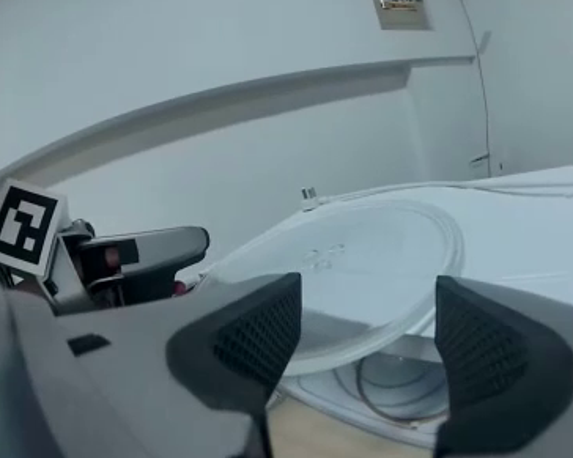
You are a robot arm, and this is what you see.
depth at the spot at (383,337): 136 mm
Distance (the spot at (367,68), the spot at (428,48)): 457 mm
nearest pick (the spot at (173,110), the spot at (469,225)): the spot at (469,225)
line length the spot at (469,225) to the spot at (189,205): 1218 mm
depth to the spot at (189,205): 1208 mm
